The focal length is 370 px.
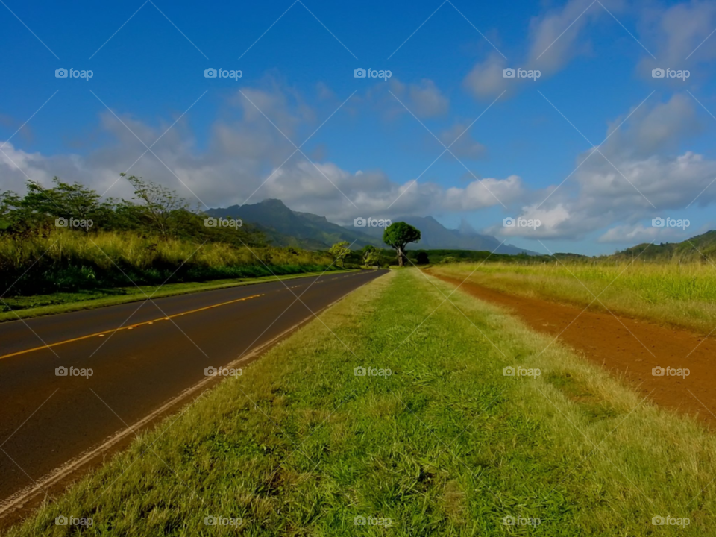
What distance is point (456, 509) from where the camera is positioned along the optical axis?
9.23ft

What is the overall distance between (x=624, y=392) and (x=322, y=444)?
4.04 metres

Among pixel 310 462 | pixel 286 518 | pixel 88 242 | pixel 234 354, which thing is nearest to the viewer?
pixel 286 518

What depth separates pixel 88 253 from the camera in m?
20.2

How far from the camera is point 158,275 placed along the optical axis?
24578 mm

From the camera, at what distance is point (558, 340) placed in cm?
873

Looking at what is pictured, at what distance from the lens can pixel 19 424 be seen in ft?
13.8

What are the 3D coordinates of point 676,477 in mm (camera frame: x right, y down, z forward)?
(2613, 1718, 3031)

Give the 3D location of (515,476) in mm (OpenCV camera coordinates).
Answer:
(1352, 1786, 3162)

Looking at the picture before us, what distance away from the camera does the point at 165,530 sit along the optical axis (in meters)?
2.53

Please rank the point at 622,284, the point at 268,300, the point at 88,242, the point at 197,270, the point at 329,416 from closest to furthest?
the point at 329,416 < the point at 622,284 < the point at 268,300 < the point at 88,242 < the point at 197,270

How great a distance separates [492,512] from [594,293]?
565 inches

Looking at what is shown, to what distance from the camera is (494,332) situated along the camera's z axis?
9.39 meters

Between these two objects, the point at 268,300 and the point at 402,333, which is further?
the point at 268,300

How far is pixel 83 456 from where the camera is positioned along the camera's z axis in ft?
11.6

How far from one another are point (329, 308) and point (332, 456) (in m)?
11.1

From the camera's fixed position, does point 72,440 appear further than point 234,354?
No

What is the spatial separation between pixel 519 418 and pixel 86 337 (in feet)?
30.5

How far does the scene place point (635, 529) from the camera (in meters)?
2.54

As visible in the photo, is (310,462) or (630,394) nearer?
(310,462)

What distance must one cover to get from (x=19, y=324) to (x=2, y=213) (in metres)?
28.5

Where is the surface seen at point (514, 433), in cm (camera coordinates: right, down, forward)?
(166, 176, 392)

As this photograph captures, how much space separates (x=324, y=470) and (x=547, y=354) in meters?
5.37
